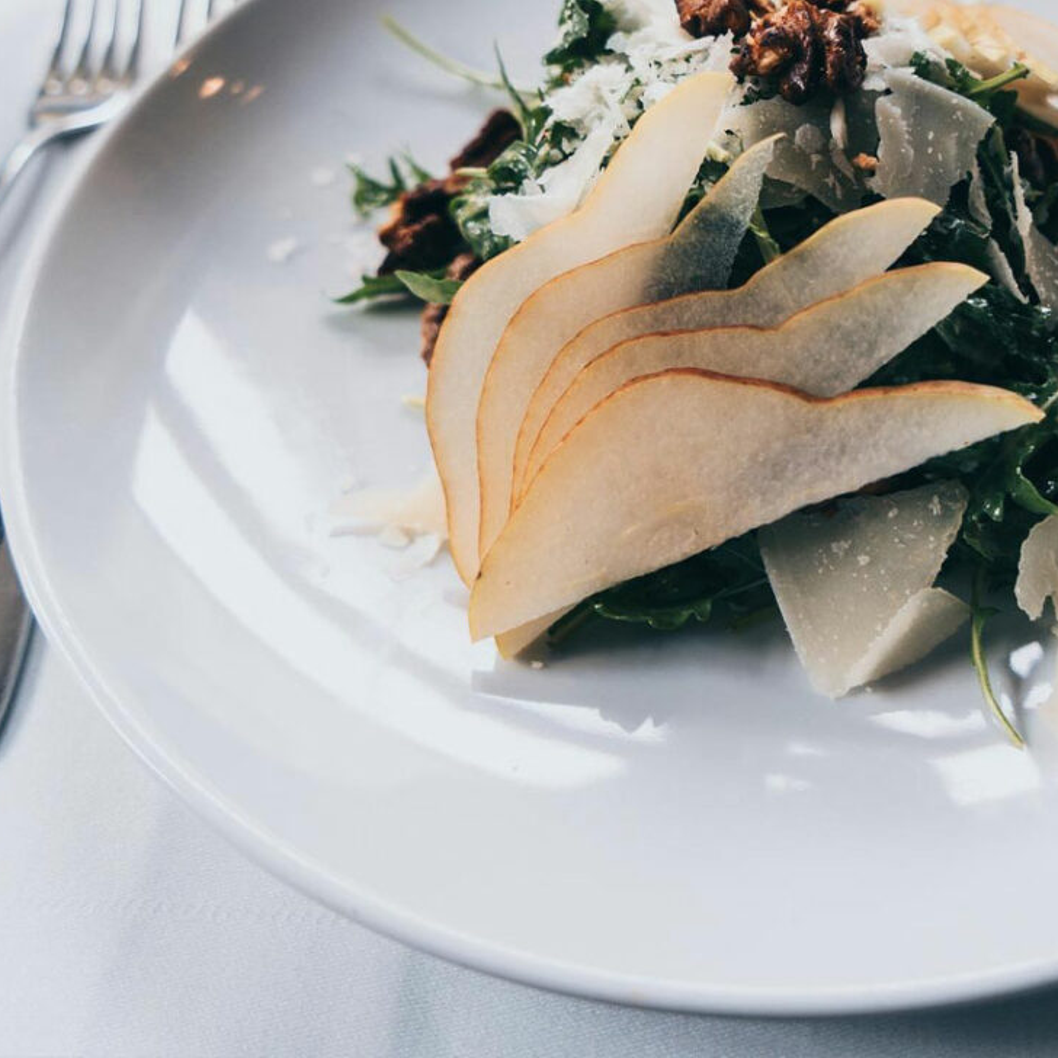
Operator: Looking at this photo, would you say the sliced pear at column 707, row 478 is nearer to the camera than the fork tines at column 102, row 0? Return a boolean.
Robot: true
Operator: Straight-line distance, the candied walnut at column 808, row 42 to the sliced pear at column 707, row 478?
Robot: Best guess: 9 centimetres.
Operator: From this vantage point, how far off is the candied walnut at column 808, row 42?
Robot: The candied walnut at column 808, row 42 sits about 40 centimetres away.
